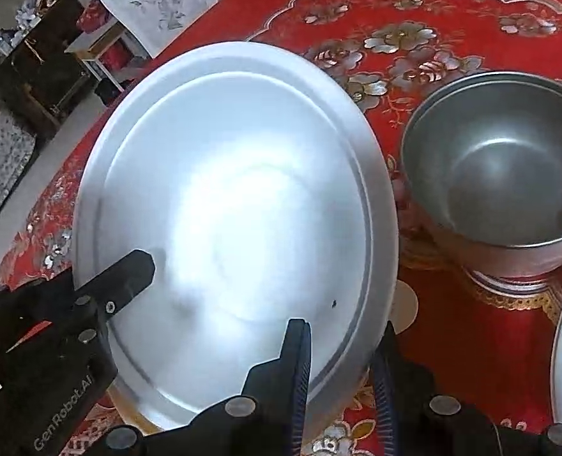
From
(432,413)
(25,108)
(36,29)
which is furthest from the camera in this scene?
(25,108)

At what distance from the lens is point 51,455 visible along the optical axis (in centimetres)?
8.7

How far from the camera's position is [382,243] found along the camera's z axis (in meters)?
0.113

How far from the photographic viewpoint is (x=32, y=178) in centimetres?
268.1

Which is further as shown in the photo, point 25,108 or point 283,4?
point 25,108

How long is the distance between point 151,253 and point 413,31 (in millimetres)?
264

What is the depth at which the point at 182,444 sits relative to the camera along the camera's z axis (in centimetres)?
7.1

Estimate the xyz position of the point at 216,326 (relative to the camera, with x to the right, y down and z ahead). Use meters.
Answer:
(-0.030, 0.045, 0.175)

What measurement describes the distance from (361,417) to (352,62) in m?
0.258

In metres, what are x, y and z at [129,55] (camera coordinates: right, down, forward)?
(-1.232, -1.346, 2.734)

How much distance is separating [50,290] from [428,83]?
26.0 centimetres

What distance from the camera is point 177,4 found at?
843 millimetres

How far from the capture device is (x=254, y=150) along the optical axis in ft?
0.545

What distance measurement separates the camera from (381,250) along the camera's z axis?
0.113 m

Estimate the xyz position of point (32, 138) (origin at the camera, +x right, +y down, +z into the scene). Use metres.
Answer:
(-2.124, -0.744, 2.781)

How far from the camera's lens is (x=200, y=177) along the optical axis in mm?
179

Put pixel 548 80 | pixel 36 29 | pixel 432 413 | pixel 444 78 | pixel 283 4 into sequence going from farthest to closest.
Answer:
pixel 36 29 → pixel 283 4 → pixel 444 78 → pixel 548 80 → pixel 432 413

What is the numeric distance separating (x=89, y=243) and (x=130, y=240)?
2.1 centimetres

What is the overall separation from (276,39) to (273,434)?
1.238ft

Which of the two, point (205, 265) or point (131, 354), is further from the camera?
point (205, 265)

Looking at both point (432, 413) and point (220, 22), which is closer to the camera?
point (432, 413)

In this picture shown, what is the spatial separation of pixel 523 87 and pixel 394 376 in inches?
6.36

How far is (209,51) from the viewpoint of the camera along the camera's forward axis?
0.454 ft
